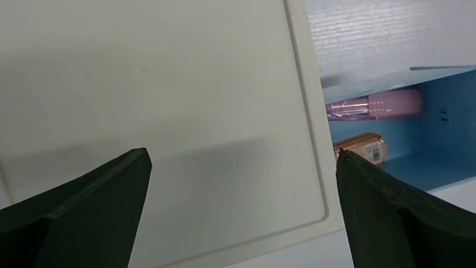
How far does the hand need to go straight ahead to be even with the blue container @ (x=462, y=141), in inches? A rough figure will do. About 3 in
Would you need to slide right to line up with the blue container @ (x=462, y=141)? Yes
